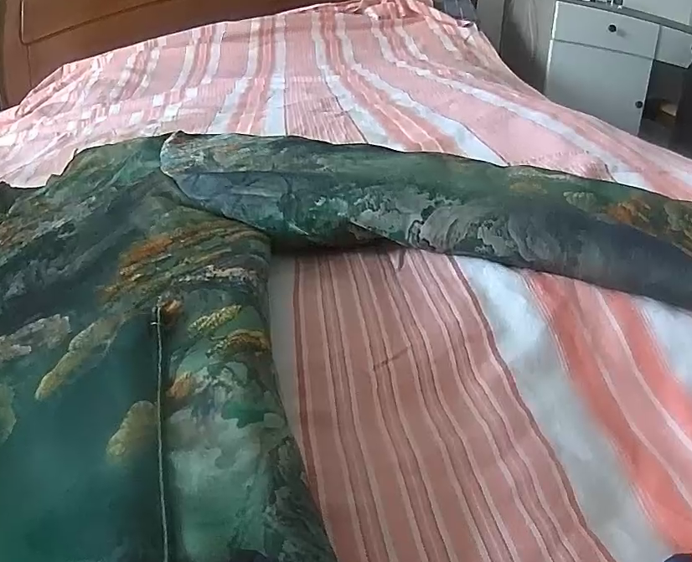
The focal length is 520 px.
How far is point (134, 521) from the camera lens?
113 millimetres

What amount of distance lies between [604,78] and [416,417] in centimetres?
174.5

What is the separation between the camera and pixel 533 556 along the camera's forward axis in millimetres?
121

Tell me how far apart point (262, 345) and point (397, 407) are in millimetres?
53

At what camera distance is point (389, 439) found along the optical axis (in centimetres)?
16.5

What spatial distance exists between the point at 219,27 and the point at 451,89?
1.056m

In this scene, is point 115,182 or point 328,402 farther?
point 115,182

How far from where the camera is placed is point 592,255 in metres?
0.234

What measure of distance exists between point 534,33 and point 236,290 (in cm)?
176.5

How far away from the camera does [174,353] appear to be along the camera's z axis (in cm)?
16.8

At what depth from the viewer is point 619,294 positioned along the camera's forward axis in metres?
0.234

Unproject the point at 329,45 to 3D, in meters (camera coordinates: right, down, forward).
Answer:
(-0.082, -0.710, 1.445)

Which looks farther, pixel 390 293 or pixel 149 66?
pixel 149 66

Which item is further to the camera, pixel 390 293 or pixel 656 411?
pixel 390 293

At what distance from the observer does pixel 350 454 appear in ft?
0.528

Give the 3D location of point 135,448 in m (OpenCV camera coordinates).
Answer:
(-0.061, 0.043, 0.133)

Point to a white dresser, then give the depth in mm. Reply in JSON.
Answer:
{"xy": [607, 49], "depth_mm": 1465}

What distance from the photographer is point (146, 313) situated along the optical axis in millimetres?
191
